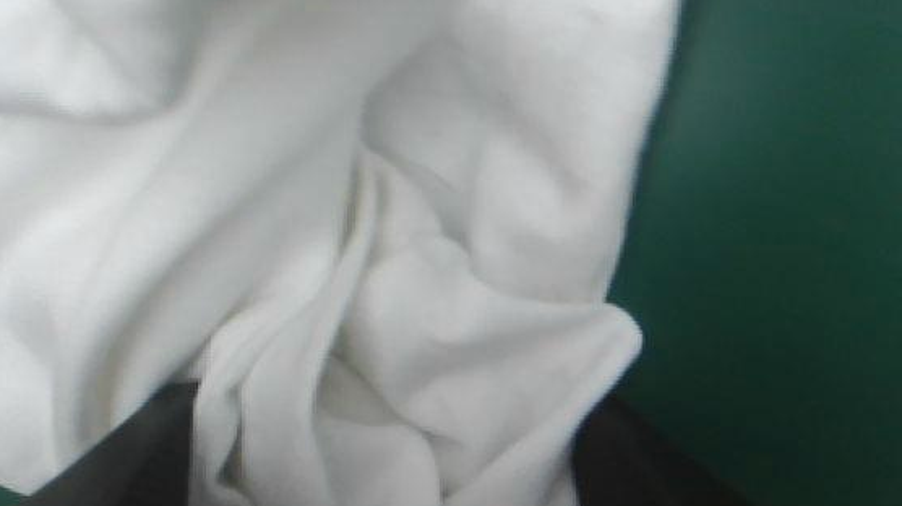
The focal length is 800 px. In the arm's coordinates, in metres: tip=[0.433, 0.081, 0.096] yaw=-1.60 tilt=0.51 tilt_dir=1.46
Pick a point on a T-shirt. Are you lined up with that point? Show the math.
T-shirt: at (270, 205)
Where the gripper would land: (389, 443)
Offset right in the picture ≈ -0.017 m
Offset up in the picture ≈ 0.037 m
Picture right, in the arm's axes = (cos(yaw), sin(yaw)) = (cos(-1.60), sin(-1.60)) = (-0.029, -1.000)
Picture up, in the arm's axes = (-sin(yaw), cos(yaw)) = (1.000, -0.029)
Move = offset right × picture right + offset up × picture up = -0.017 × (-0.029, -1.000) + 0.037 × (1.000, -0.029) = (0.037, 0.016) m
New position = tip + move = (0.433, 0.081) + (0.037, 0.016) = (0.470, 0.097) m
Distance to move = √(0.037² + 0.016²) = 0.040 m
Lined up (within 0.02 m)? 0.040 ≥ 0.02, so no
